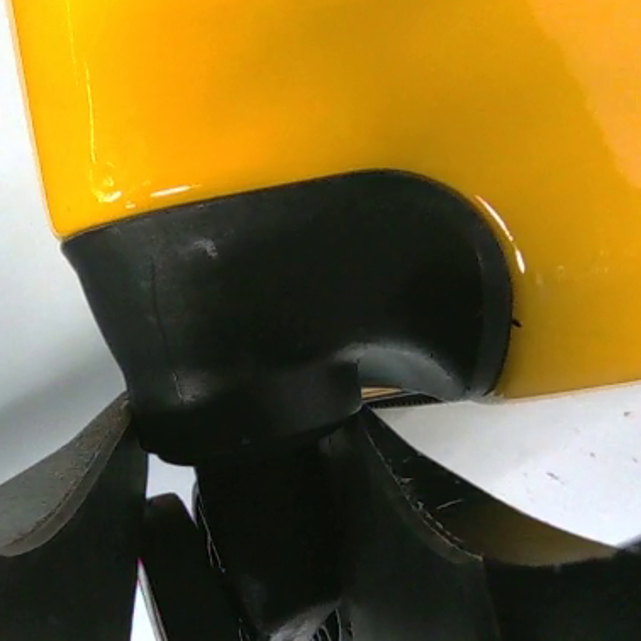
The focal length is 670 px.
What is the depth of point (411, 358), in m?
0.127
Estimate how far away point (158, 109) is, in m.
0.113
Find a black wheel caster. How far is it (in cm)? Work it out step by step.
Location: (180, 585)
Endpoints: (155, 629), (228, 606)
Apparent size = √((228 − 155)² + (629 − 606)²) = 77 px
True size ≈ 1.6 cm
Distance from the camera = focal length × true size / apparent size = 670 × 1.6 / 77 = 13.9 cm
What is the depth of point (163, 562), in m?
0.136
